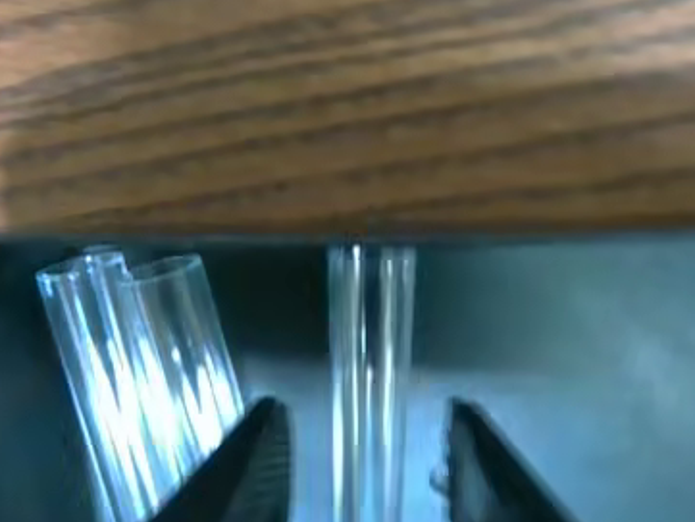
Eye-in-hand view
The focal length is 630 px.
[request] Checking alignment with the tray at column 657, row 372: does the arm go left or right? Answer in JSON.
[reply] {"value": "right"}
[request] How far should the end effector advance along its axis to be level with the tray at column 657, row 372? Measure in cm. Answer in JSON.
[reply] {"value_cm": 3.6}
